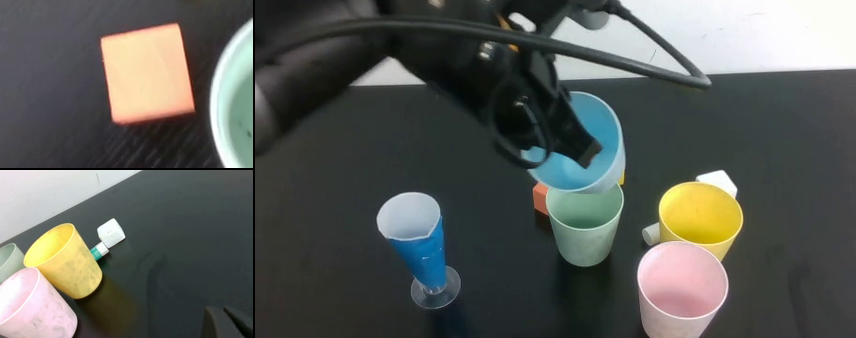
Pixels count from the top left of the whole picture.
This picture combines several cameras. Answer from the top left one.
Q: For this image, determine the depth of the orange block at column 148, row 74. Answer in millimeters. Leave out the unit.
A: 291
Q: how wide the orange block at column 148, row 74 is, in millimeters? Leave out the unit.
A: 38
